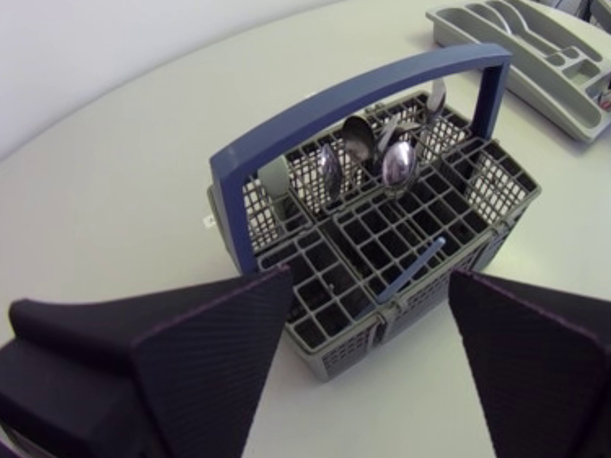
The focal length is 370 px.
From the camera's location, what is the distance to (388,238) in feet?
0.798

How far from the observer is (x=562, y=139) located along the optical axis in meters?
0.424

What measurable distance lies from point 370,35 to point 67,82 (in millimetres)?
560

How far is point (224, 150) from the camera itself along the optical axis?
166mm

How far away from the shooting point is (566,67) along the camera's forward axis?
45.2cm

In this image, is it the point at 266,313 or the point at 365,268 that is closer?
the point at 266,313

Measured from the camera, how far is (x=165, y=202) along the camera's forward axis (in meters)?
0.421

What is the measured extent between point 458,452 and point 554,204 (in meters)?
0.304

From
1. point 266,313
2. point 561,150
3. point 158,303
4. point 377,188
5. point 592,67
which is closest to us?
point 158,303

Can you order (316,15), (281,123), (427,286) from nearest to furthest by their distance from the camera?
(281,123)
(427,286)
(316,15)

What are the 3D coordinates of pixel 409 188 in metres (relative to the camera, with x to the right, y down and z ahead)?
(0.073, -0.028, 0.250)

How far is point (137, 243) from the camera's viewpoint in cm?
39.3

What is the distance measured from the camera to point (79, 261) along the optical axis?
0.385m

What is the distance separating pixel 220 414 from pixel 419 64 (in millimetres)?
186

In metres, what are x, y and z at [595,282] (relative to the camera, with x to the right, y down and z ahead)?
(0.309, 0.071, 0.309)

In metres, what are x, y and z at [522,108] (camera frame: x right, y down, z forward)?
(0.323, -0.178, 0.465)

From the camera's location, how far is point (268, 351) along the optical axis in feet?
0.311

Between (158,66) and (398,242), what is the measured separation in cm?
58.6

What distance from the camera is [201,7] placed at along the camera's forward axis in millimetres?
566

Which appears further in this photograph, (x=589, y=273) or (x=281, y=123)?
(x=589, y=273)

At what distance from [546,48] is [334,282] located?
2.143ft

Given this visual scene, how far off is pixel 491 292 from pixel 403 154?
0.169 meters

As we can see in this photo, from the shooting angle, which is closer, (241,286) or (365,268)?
(241,286)
